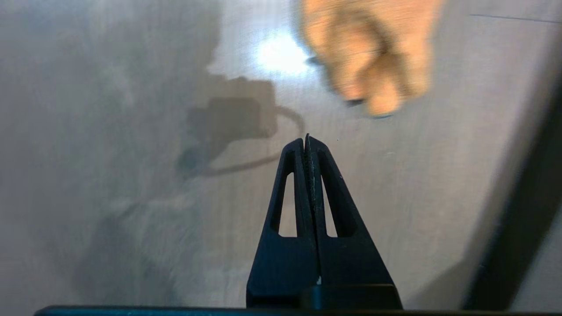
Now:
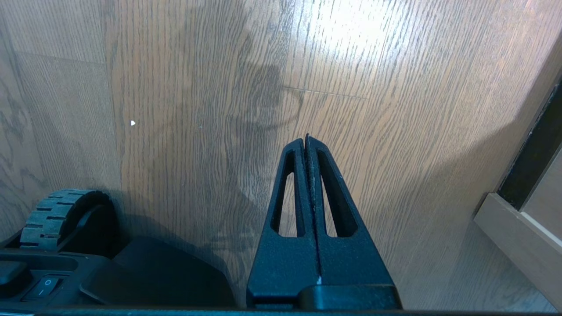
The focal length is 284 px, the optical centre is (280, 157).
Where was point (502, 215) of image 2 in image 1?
out of view
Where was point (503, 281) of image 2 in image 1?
out of view
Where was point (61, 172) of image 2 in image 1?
out of view
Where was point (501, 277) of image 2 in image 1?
out of view
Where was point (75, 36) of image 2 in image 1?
out of view
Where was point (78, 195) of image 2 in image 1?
out of view
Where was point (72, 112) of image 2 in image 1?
out of view
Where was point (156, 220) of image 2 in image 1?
out of view
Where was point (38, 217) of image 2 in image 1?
out of view
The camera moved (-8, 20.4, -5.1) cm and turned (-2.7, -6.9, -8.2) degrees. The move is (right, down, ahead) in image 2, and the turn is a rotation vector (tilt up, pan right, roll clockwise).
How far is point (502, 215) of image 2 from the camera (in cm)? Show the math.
Match in image 1: out of view, so can't triangulate
Depth ≈ 43.4 cm
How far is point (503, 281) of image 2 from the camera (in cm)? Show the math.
Match in image 1: out of view, so can't triangulate
Depth ≈ 56.8 cm
